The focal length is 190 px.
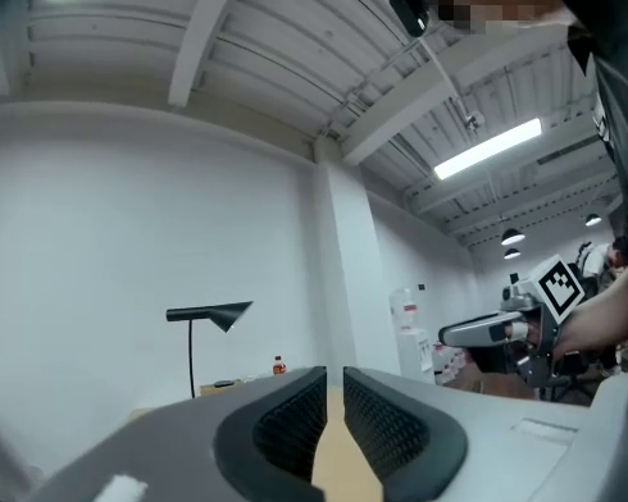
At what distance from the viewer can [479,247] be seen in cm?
436.8

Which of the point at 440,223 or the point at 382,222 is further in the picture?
the point at 440,223

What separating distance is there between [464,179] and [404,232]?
146.6 centimetres

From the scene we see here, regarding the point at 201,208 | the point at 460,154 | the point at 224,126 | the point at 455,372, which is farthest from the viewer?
the point at 455,372

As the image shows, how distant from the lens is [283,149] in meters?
1.722

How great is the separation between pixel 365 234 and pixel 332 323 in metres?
0.874

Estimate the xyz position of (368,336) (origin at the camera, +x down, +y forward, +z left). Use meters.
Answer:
(0.661, 1.350, -0.415)

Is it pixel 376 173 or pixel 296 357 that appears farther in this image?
pixel 376 173

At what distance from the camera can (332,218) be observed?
162.2 cm

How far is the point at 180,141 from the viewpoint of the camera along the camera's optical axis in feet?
4.067

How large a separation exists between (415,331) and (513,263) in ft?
15.370

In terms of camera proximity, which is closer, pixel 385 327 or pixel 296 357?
pixel 296 357

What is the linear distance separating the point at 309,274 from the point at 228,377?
93.7cm

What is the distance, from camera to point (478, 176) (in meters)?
2.406

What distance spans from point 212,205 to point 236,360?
102.4cm

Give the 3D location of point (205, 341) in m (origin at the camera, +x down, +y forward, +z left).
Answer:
(0.505, 0.975, 0.638)

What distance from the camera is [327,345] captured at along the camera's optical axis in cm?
141.7

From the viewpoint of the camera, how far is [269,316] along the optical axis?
4.095 feet

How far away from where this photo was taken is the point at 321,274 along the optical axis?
5.339 ft

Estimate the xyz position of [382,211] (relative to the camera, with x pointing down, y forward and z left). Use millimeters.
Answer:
(-564, 2571, -951)

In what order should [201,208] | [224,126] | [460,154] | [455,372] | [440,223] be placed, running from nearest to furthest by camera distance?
1. [201,208]
2. [224,126]
3. [460,154]
4. [455,372]
5. [440,223]

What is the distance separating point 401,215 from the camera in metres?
2.921

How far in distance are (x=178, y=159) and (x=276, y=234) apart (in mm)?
919
